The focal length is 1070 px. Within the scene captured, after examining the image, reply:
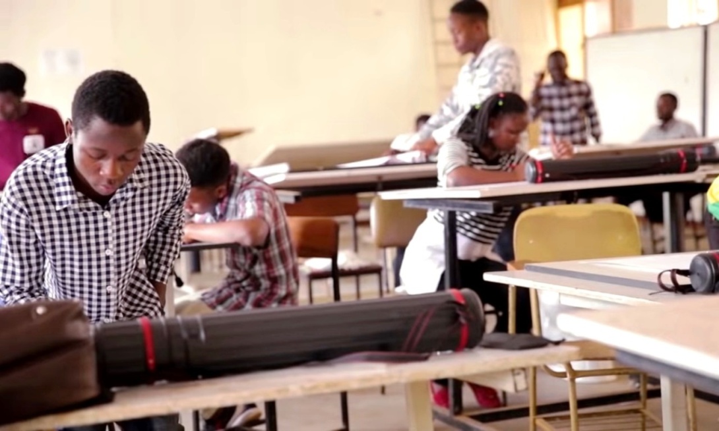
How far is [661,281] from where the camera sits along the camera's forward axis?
2.00 metres

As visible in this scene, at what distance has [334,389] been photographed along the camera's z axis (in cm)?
140

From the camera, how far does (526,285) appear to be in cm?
217

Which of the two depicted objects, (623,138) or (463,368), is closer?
(463,368)

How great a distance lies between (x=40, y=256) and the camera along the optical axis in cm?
197

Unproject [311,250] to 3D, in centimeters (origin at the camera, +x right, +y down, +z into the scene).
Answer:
(-16, 12, 366)

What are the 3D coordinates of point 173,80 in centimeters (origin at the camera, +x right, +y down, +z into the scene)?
(-168, -122, 970)

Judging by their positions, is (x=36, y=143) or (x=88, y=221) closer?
(x=88, y=221)

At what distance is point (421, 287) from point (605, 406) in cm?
80

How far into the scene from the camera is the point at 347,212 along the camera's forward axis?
5.14m

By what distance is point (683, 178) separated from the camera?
390 centimetres

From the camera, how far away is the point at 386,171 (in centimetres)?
489

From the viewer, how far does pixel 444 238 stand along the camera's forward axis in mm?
3713

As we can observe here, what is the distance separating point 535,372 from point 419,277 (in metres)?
0.68

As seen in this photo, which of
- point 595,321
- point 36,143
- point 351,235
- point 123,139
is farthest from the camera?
point 351,235

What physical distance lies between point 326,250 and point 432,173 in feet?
5.00

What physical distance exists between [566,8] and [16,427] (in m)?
10.3

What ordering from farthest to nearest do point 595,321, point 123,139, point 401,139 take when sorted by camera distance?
point 401,139 → point 123,139 → point 595,321

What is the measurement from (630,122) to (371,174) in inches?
225

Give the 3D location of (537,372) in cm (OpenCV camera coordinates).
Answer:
(71, 62, 428)

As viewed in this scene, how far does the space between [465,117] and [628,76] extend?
6232 mm

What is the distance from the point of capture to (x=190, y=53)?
32.0 feet

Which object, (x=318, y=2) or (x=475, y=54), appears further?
(x=318, y=2)
